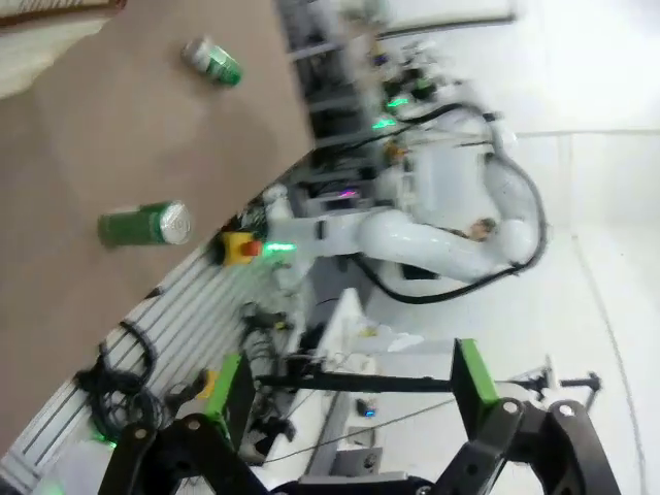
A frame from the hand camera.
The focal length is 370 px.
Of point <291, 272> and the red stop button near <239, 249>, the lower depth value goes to the red stop button near <239, 249>.
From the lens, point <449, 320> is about 3.5 metres away.
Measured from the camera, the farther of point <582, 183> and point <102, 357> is point <582, 183>.
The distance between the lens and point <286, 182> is 2.8 metres.
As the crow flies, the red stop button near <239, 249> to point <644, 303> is 3.7 metres.
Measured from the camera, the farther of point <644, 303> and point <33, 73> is point <644, 303>.
